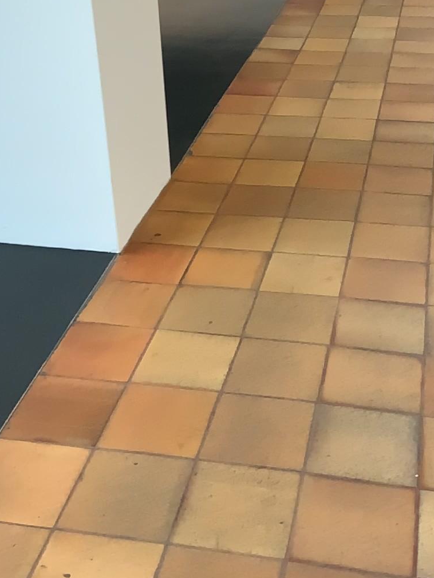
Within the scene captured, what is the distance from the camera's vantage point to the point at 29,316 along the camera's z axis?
270 cm

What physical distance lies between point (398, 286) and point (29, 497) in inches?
49.5

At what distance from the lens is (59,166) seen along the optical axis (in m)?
2.90

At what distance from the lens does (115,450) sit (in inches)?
86.8

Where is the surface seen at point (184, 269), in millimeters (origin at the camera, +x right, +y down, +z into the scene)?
(-104, -63, 2896)

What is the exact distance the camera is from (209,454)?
2172mm

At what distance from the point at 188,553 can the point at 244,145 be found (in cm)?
216

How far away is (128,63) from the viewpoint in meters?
2.91

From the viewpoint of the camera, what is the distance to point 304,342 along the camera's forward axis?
99.5 inches

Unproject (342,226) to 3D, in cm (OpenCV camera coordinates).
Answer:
(43, -21, 309)

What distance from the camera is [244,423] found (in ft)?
7.40

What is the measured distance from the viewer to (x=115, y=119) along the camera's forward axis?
113 inches

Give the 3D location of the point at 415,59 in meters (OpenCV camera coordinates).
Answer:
(1.02, -1.18, 4.58)

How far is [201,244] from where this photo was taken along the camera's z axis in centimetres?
304
